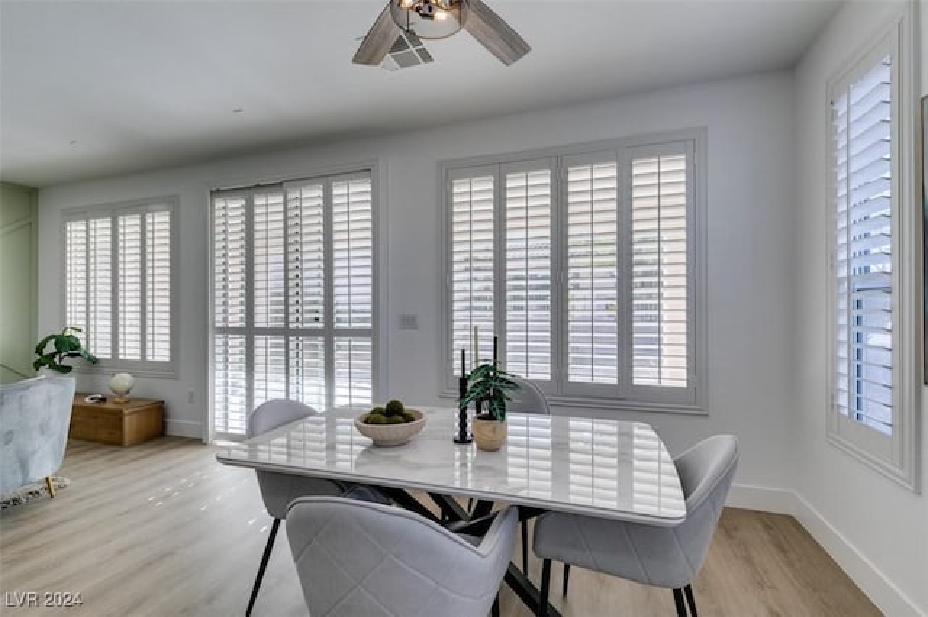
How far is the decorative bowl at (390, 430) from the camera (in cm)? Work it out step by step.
Opposite edges: (355, 428), (426, 420)
Real size ≈ 26.6 cm
Apparent size = sqrt((426 - 355)^2 + (428 - 420)^2) = 71 px
Focal length ≈ 460 px
Depth = focal length * real size / apparent size = 460 * 26.6 / 71 = 172.3 cm
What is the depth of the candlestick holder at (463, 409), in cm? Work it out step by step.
Opposite edges: (463, 375), (462, 444)
Real size ≈ 27.1 cm
Apparent size = sqrt((463 - 462)^2 + (444 - 375)^2) = 69 px
Depth = focal length * real size / apparent size = 460 * 27.1 / 69 = 180.7 cm
